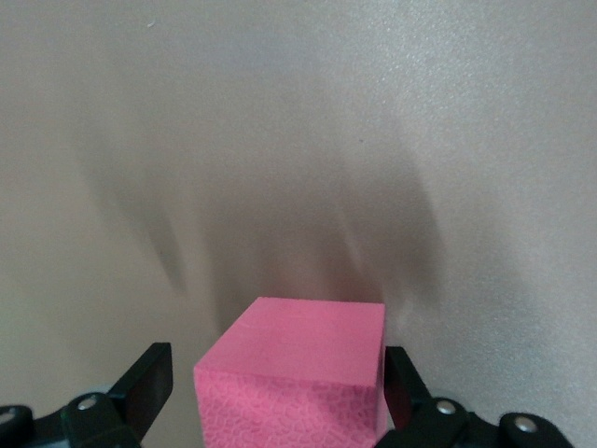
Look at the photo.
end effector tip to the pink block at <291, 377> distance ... 52mm.
